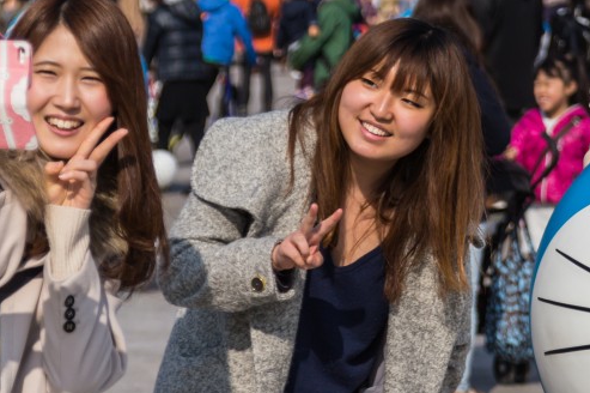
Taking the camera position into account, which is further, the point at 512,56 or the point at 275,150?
the point at 512,56

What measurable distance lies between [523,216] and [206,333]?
16.7ft

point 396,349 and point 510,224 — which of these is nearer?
point 396,349

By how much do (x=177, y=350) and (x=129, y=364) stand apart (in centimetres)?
600

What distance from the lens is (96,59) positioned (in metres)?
3.87

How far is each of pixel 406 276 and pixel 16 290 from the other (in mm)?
823

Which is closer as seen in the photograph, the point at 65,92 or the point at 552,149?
the point at 65,92

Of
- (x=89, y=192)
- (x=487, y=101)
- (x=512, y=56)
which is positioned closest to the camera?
(x=89, y=192)

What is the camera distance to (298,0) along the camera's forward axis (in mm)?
23087

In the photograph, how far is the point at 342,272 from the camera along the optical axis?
14.1 feet

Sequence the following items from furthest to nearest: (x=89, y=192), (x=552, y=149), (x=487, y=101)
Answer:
(x=552, y=149) → (x=487, y=101) → (x=89, y=192)

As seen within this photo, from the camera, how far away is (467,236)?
4.30 meters

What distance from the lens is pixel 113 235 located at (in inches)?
155

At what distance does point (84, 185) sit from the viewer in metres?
3.69

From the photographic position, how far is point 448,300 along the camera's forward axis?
4.28 meters

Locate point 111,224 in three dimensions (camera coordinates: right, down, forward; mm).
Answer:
(-323, 50, 3945)

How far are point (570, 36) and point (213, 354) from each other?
26.3 feet

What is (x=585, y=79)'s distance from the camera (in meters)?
9.69

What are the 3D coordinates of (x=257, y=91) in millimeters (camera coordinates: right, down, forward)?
(-484, -1369, 29149)

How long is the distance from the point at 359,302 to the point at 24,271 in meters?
0.77

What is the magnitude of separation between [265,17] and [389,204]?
20.4m

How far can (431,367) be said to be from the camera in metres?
4.28

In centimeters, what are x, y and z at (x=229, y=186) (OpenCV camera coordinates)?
(-12, -2, 420)
